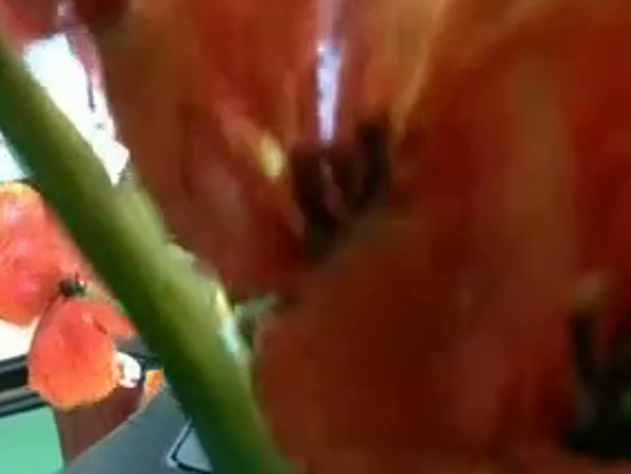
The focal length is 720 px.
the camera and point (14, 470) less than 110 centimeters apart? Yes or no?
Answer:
Yes.
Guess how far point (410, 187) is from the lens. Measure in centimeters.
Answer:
6.3 centimeters.
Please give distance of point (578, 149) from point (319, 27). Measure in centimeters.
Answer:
2.5 centimeters.
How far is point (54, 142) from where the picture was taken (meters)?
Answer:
0.062 meters.
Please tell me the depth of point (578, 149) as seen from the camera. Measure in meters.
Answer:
0.061 meters.
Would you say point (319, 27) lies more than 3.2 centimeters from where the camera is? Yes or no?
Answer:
Yes.
